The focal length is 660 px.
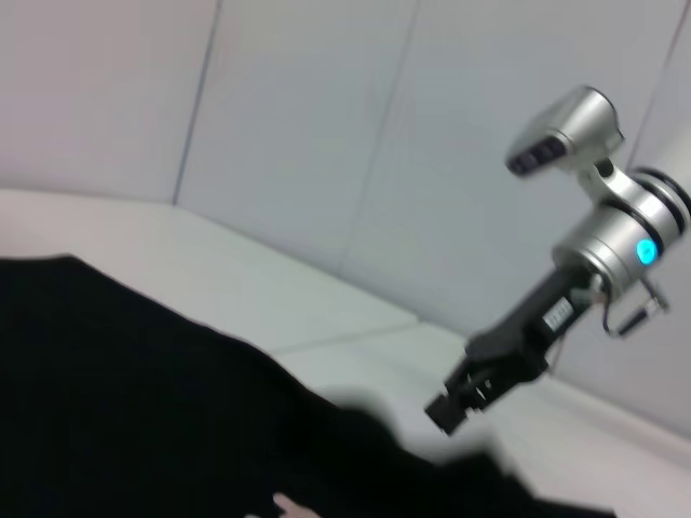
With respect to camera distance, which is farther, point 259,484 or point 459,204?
point 459,204

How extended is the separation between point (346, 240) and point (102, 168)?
0.400 meters

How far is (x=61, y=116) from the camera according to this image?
96.1 cm

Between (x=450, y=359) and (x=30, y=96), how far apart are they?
672 millimetres

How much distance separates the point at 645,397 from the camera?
2.740ft

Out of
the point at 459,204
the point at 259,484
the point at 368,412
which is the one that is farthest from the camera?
the point at 459,204

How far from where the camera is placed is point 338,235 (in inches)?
40.73

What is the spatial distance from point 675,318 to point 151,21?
0.845 meters

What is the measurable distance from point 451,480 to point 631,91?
0.576 m

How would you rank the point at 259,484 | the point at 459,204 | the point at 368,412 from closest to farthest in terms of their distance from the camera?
the point at 259,484
the point at 368,412
the point at 459,204

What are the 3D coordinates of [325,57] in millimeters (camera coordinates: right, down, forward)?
(-20, -318, 1027)

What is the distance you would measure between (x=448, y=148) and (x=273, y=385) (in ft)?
1.661

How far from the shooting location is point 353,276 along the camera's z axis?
3.365 feet

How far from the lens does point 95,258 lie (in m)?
0.782

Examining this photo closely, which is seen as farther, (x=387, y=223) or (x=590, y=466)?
(x=387, y=223)

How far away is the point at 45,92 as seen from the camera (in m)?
0.930

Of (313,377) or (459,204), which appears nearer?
(313,377)

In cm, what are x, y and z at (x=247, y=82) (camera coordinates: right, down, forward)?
(-15.0, -29.9, 109.6)

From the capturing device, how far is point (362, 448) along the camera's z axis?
511 millimetres

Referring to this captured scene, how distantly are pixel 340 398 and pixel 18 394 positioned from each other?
26.9 centimetres

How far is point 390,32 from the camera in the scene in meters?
0.974

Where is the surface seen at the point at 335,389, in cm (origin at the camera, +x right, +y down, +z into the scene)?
(-0.3, 12.1, 62.4)

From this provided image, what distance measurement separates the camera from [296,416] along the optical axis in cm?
53.3
